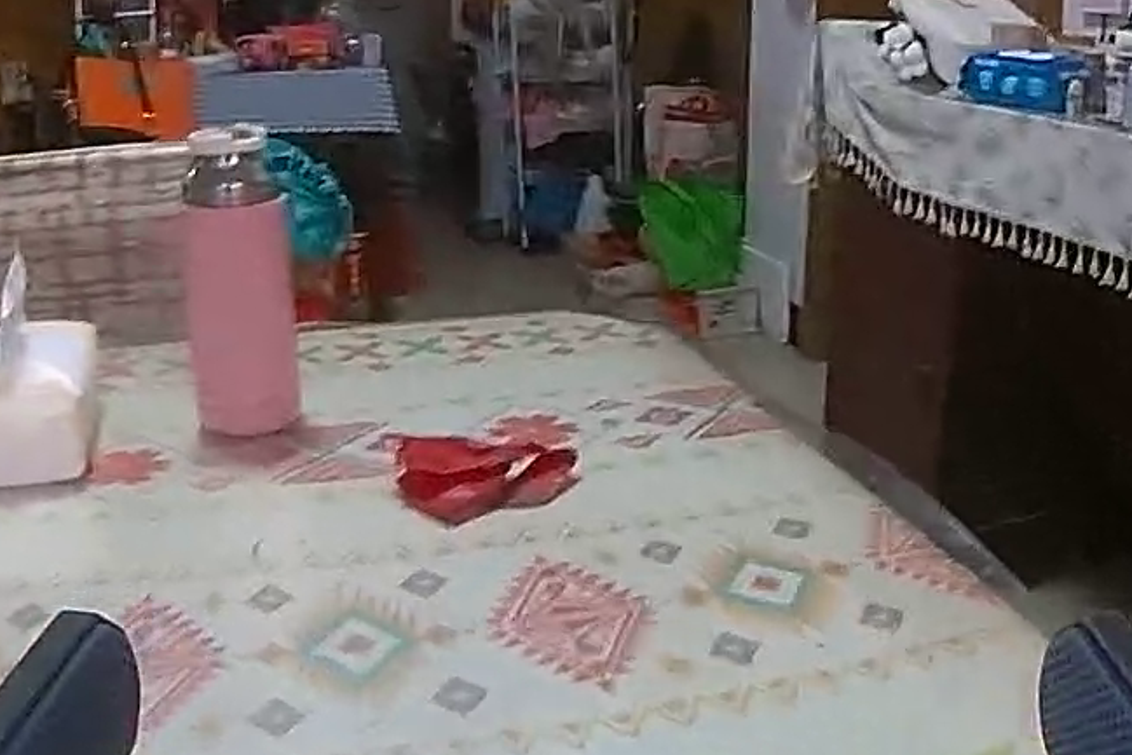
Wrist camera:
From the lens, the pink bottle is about 0.596 m away.
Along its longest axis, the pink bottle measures 0.186 m.
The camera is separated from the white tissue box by 0.541 m.
